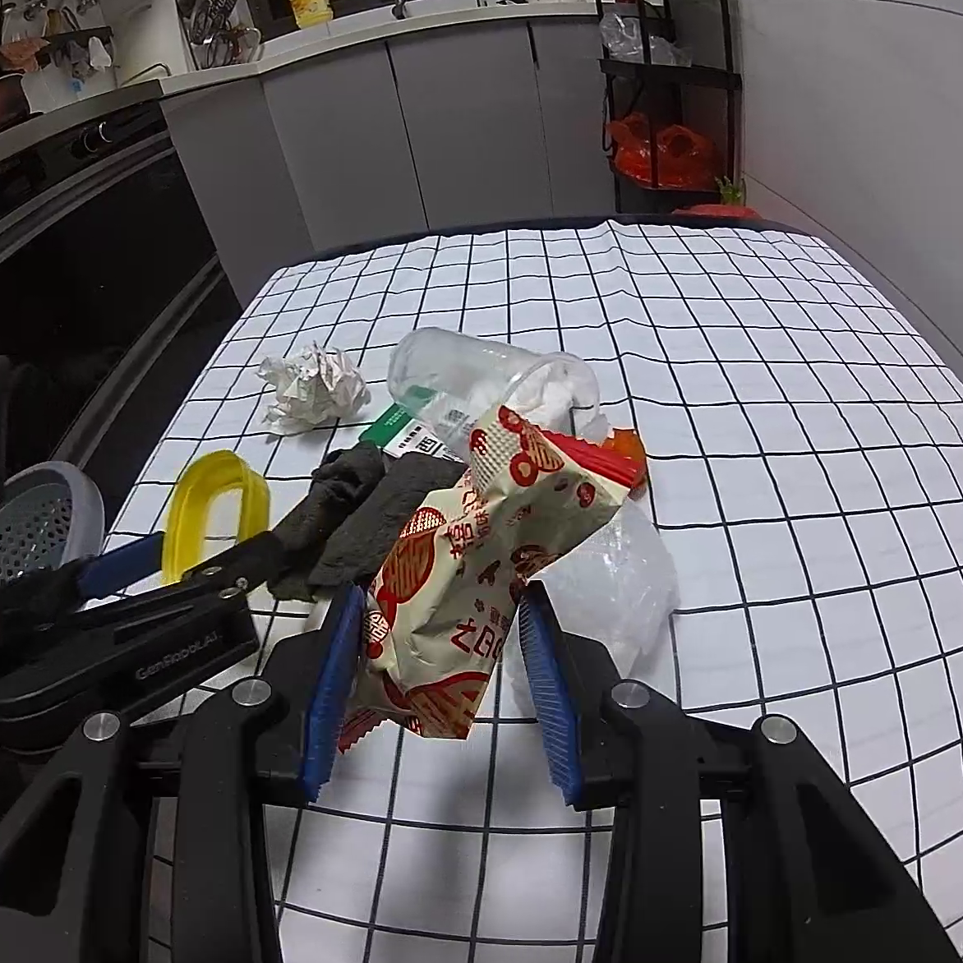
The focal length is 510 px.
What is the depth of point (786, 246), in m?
0.423
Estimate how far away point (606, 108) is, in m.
0.966
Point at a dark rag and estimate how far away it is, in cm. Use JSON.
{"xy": [361, 539], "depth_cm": 23.3}
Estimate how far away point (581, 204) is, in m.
1.203
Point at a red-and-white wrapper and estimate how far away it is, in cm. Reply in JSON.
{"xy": [534, 490], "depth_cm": 9.7}
